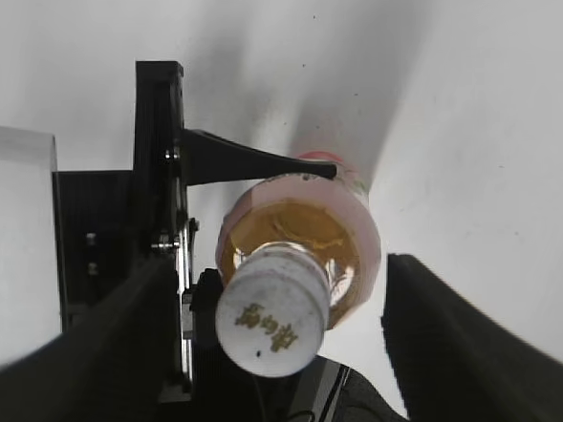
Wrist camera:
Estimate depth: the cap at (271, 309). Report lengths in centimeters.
11.8 cm.
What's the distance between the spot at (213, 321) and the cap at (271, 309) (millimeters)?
95 mm or so.
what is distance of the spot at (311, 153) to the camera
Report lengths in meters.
It's 0.328 m away.
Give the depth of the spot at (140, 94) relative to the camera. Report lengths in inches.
8.1 in from the camera.
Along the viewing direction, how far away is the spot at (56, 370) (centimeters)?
Close to 7.3 cm.
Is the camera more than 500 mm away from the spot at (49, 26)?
No
